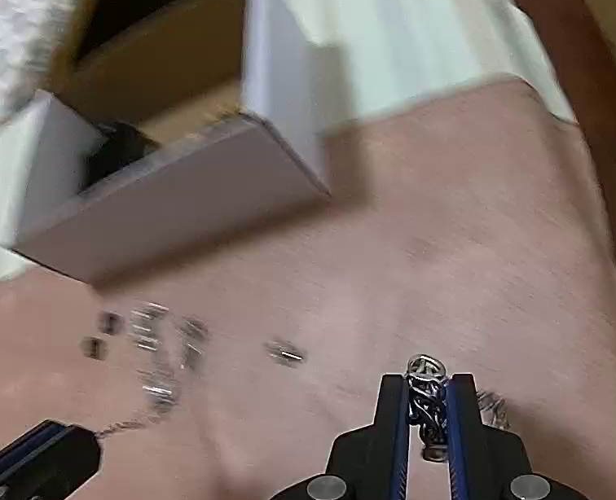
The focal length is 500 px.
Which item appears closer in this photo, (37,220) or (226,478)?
(226,478)

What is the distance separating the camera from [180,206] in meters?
0.247

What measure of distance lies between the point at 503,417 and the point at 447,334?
0.138 ft

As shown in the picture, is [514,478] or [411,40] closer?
[514,478]

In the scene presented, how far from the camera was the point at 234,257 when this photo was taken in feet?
0.874

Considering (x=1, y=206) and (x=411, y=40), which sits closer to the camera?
(x=411, y=40)

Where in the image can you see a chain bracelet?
(428, 405)

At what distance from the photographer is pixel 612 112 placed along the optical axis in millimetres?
646

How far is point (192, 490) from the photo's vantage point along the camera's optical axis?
8.99 inches

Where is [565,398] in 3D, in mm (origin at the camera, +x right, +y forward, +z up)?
(97, 170, -59)

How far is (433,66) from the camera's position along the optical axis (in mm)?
258

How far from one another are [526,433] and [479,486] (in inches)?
4.64

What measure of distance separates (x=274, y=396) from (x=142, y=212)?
0.112 meters

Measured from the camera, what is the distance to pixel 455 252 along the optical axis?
0.213m

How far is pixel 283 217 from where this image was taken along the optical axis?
10.28 inches

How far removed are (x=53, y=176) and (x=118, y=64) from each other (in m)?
0.083

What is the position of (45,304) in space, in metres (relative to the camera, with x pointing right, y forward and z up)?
(-0.198, 0.335, -0.037)

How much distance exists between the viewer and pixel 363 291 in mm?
226
